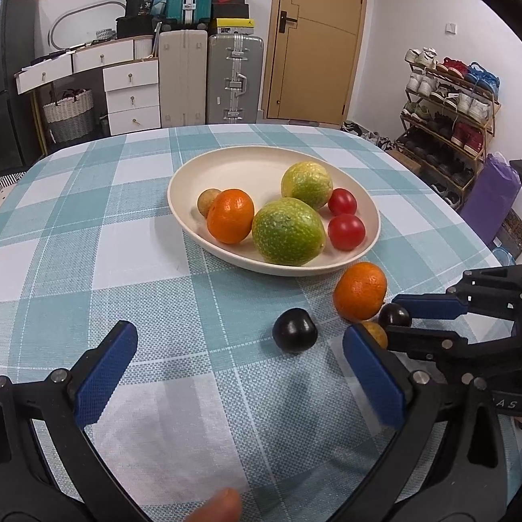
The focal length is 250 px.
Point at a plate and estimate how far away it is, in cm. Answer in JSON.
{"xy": [254, 169], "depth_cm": 28.1}
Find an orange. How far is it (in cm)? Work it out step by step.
Pixel: (229, 218)
Edges: (224, 243), (236, 188)
Size in the image = √((236 − 224)² + (243 − 188)²) = 56 px
Actual size ≈ 4.1 cm
Depth = focal length × actual size / size in the image = 250 × 4.1 / 56 = 18.3 cm
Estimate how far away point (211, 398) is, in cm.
11.8
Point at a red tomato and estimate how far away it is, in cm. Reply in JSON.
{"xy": [345, 231], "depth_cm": 18.5}
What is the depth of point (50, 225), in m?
0.206
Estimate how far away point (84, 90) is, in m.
1.102
